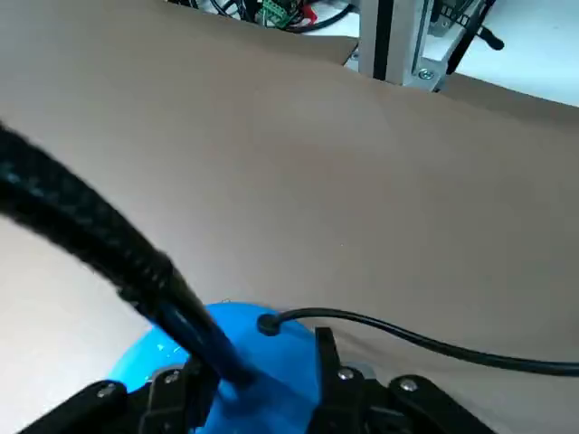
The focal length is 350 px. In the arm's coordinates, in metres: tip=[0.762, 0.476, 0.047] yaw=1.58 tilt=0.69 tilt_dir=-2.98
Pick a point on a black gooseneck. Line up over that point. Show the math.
Black gooseneck: at (185, 308)
Spot straight below the gripper: (278, 350)
Offset right in the image ≈ -0.003 m
Offset up in the image ≈ -0.013 m (as if seen from straight overhead; perspective puts the point's pixel above the landing spot)
Image right, in the arm's axes = (cos(yaw), sin(yaw)) = (cos(1.58), sin(1.58)) = (-0.009, 1.000)
Image up, in the arm's axes = (-sin(yaw), cos(yaw)) = (-1.000, -0.009)
Move = offset right · image right + offset up · image up = -0.003 · (-0.009, 1.000) + (-0.013) · (-1.000, -0.009) = (0.013, -0.003) m
Goal = tip + move = (0.762, 0.476) + (0.013, -0.003) = (0.775, 0.473) m
Length of the move = √(0.013² + (-0.003)²) = 0.013 m
Lined up before the move (within 0.02 m)? 0.013 < 0.02, so yes
